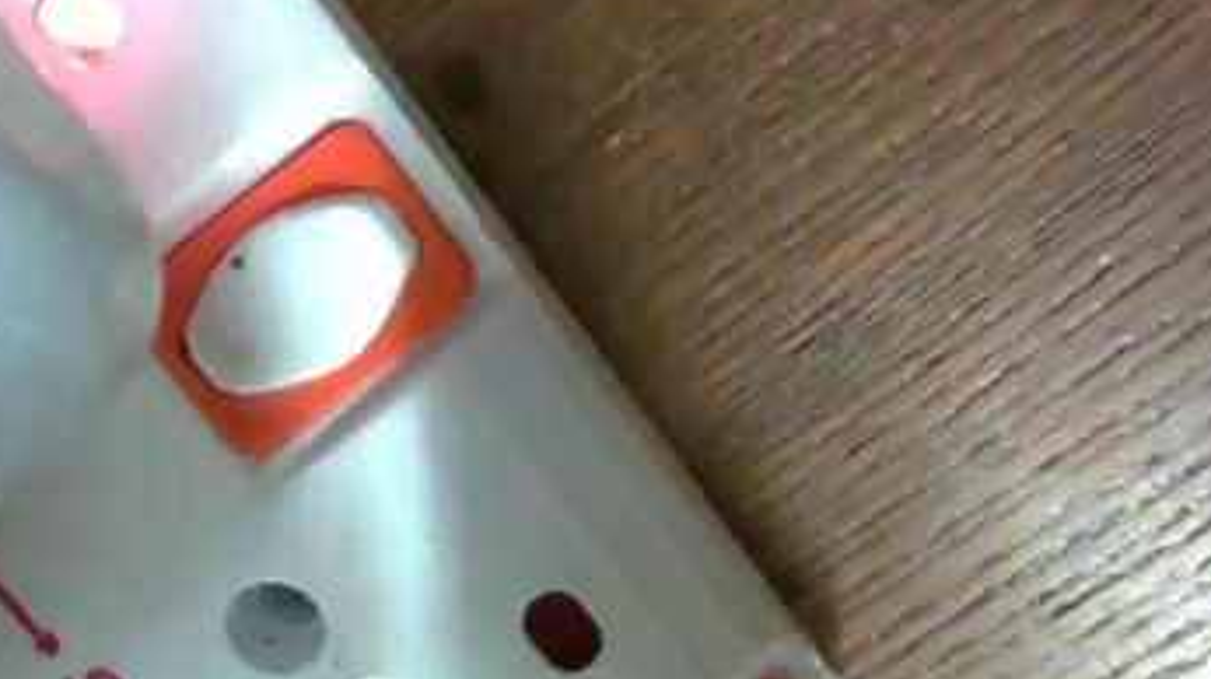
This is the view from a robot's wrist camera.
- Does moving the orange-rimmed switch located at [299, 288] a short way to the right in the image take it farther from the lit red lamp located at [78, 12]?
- Yes
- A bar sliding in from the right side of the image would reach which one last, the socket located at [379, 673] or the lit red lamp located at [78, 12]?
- The lit red lamp
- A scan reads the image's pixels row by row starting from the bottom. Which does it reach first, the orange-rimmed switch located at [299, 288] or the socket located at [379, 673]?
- The socket
